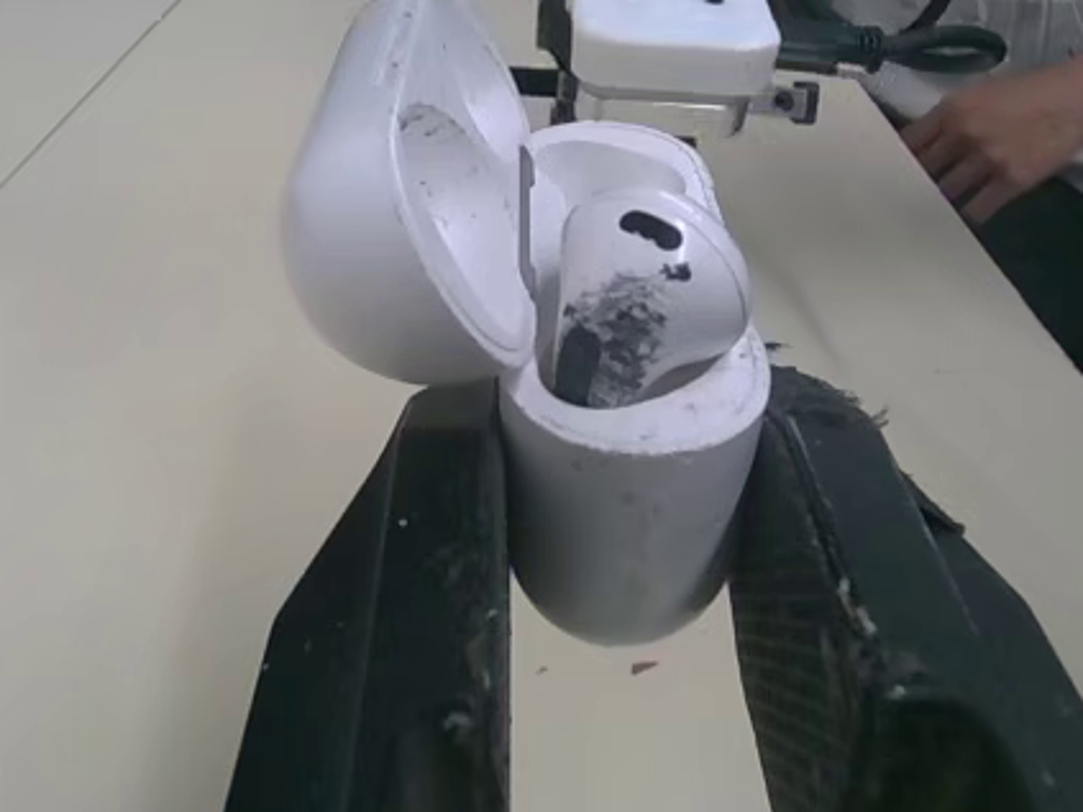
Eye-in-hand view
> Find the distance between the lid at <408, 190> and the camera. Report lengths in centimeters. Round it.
About 7 cm.
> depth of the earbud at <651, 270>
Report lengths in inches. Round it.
3 in, roughly.
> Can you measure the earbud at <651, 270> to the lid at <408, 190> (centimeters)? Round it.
roughly 2 cm
